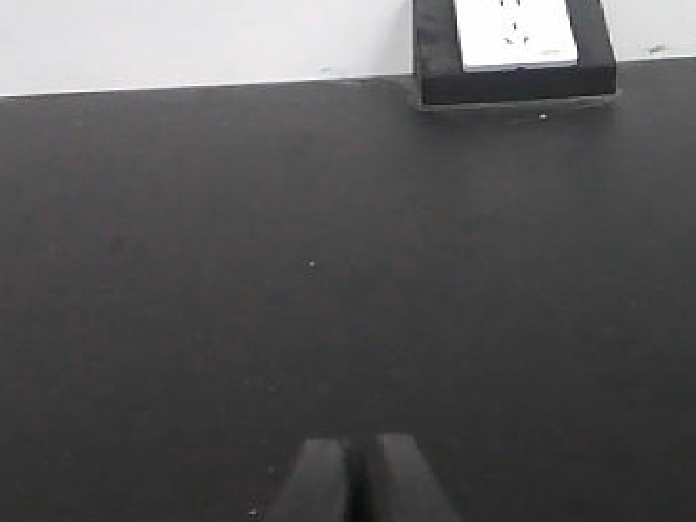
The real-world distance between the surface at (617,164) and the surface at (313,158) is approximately 19.6 centimetres.
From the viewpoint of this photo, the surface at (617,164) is 64.6 centimetres away.
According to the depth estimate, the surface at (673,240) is 54.3 centimetres from the camera.
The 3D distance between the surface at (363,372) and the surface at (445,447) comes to 6.3 centimetres.
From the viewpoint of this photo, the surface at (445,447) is 39.1 centimetres away.
